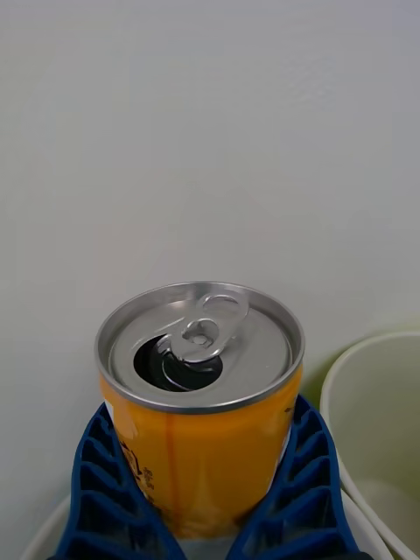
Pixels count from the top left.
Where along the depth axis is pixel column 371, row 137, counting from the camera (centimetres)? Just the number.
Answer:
21.1
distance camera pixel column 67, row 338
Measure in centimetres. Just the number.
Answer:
18.5
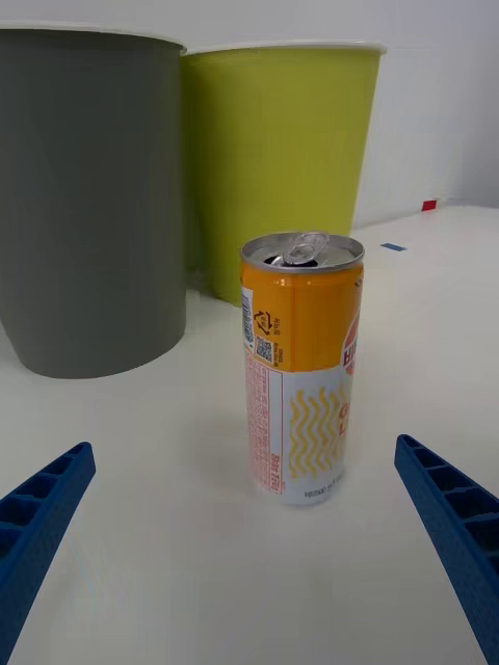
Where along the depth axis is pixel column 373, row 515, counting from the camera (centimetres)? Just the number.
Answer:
20.4
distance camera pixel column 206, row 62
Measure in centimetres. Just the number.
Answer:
31.9
